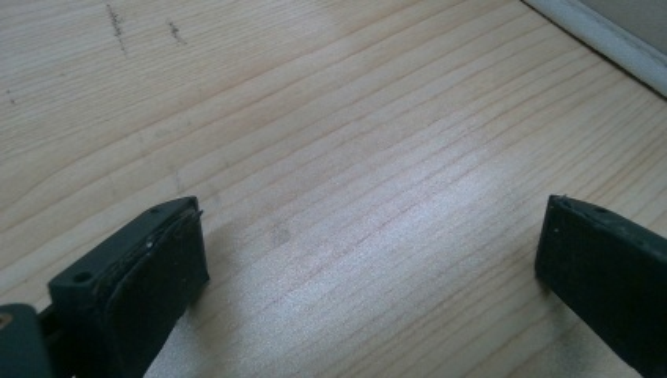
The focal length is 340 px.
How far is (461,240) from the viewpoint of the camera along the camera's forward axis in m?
0.111

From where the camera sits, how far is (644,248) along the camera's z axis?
0.062 meters

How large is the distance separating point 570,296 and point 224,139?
0.115 meters

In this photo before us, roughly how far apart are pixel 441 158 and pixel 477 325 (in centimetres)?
5.6

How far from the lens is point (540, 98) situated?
13.6cm

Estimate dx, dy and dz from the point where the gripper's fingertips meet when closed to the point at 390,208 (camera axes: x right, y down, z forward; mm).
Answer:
(10, -1, 1)

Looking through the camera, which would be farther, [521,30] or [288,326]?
[521,30]

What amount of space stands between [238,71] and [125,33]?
0.056 meters

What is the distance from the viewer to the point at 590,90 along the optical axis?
13.8cm

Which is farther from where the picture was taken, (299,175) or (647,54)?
(647,54)

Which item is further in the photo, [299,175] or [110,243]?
[299,175]

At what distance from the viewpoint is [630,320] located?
0.066 meters

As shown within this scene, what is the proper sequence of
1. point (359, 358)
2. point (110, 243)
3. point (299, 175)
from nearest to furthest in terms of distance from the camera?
point (110, 243) < point (359, 358) < point (299, 175)

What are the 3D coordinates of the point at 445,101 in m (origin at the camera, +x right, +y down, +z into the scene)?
(0.044, -0.034, 0.134)

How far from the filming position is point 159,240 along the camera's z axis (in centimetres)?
6.9

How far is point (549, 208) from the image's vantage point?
3.31 inches

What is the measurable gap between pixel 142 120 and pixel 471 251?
4.97 inches

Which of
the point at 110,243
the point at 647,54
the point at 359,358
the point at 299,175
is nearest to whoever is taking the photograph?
the point at 110,243

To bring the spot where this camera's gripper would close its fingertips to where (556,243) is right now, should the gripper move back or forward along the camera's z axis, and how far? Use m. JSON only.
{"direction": "back", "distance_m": 0.031}

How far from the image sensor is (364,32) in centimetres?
14.8

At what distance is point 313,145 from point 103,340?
8.6cm

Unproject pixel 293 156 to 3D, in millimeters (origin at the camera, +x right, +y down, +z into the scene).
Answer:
(-14, -12, 122)

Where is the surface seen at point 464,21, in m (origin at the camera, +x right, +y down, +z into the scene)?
(0.059, -0.076, 0.153)

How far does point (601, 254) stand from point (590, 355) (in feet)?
0.107

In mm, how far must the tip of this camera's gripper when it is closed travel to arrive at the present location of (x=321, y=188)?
16

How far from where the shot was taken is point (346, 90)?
135 mm

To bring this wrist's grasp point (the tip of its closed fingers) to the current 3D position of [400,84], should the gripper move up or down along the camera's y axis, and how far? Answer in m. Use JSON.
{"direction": "up", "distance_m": 0.050}
